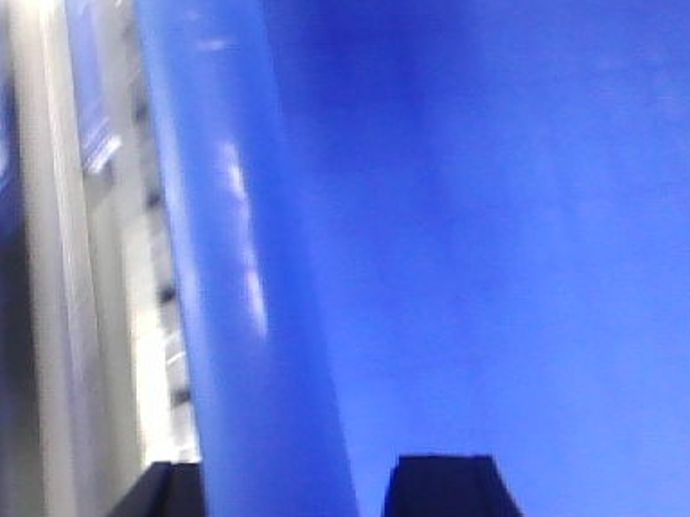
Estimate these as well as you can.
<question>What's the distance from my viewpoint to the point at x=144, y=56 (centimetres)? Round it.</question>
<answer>around 10 centimetres</answer>
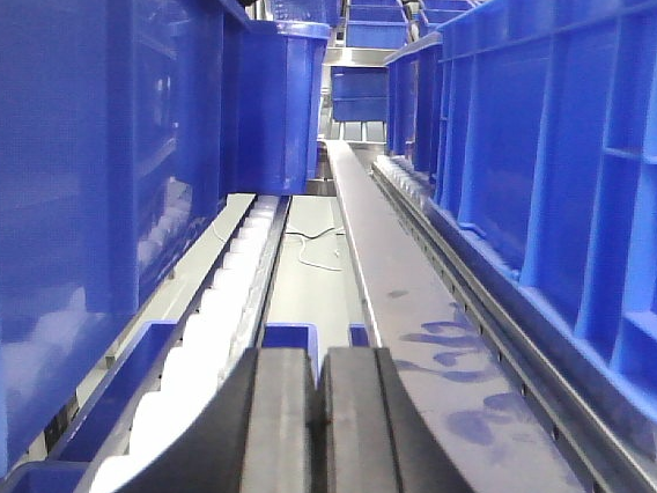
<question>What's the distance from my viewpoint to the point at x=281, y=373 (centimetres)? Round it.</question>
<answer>around 9 centimetres</answer>
